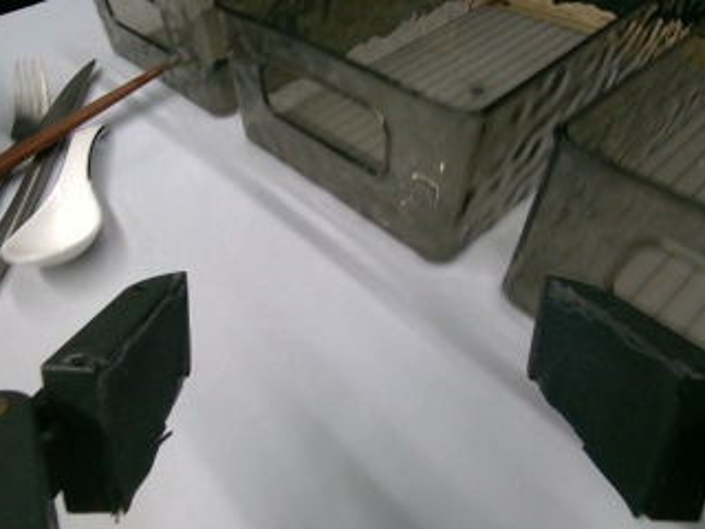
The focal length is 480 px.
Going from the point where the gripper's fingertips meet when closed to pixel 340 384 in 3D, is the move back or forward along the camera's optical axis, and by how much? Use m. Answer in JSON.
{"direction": "forward", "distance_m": 0.067}

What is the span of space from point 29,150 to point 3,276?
0.09 meters

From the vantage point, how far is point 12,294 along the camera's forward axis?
0.685 feet

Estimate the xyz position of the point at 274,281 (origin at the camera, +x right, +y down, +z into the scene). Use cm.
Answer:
(-3.5, 0.7, 21.2)

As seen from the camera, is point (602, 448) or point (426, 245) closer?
point (602, 448)

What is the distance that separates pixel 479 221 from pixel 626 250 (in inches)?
2.88

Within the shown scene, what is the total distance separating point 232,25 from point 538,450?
21.9 centimetres

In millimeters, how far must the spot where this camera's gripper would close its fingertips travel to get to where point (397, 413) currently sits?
78

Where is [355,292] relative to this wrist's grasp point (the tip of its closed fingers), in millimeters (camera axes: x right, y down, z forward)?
(2, 5, 94)

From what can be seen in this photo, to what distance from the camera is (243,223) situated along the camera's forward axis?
23.5 centimetres

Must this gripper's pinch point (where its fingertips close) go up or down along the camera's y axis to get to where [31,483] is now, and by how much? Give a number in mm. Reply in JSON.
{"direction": "down", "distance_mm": 16}

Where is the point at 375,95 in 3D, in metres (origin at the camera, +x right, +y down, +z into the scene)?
(0.008, -0.063, 0.180)

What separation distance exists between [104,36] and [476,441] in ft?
1.36

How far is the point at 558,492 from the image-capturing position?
0.16 m

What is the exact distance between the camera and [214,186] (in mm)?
254

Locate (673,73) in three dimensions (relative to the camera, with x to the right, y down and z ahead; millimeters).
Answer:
(126, -75, 199)

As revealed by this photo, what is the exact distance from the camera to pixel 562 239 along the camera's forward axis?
16.2 cm

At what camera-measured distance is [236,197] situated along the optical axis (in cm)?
24.8

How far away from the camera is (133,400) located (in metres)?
0.07

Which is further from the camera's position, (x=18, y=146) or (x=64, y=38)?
(x=64, y=38)

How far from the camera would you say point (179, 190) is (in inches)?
9.96

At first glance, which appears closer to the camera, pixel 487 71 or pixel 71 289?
pixel 71 289

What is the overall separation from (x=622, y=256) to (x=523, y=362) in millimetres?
56

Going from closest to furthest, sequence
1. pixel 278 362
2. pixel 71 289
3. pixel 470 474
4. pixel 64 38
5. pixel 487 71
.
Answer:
pixel 470 474, pixel 278 362, pixel 71 289, pixel 487 71, pixel 64 38

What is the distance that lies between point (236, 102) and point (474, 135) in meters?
0.19

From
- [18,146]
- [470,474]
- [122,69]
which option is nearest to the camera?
[470,474]

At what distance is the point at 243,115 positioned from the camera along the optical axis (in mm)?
268
